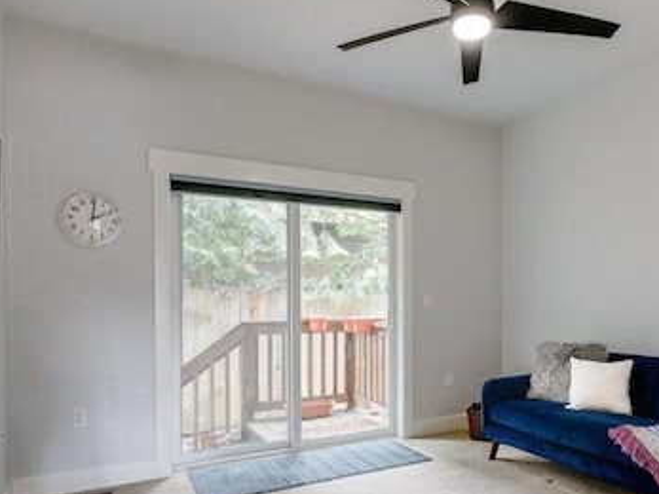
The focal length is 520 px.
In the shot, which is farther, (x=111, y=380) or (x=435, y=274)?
(x=435, y=274)

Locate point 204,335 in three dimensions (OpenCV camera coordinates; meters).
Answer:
(-0.87, 0.64, 3.76)

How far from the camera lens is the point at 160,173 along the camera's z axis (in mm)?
3587

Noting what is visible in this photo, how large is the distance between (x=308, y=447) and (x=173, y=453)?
3.19ft

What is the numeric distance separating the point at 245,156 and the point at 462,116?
6.41ft

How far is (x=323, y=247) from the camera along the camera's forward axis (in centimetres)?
415

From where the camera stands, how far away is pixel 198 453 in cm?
365

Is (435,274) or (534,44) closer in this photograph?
(534,44)

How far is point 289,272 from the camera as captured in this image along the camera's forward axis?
3.99 meters

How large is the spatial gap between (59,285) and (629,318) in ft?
12.2

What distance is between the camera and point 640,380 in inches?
118

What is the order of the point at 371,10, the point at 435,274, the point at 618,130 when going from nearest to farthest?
1. the point at 371,10
2. the point at 618,130
3. the point at 435,274

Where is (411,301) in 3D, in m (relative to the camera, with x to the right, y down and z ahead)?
(0.69, 0.46, 4.23)

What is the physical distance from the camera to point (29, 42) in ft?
11.2

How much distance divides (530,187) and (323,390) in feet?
8.09

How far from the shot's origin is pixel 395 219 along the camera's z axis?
4343 millimetres

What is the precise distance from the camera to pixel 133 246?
11.4ft

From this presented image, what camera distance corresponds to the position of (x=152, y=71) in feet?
12.1

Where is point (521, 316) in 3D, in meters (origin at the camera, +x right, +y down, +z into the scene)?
(1.71, 0.62, 4.37)

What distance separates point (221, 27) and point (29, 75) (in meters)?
1.13

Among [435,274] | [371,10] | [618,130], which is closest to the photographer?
[371,10]

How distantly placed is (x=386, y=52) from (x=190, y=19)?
1.18 meters

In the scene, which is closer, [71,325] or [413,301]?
[71,325]
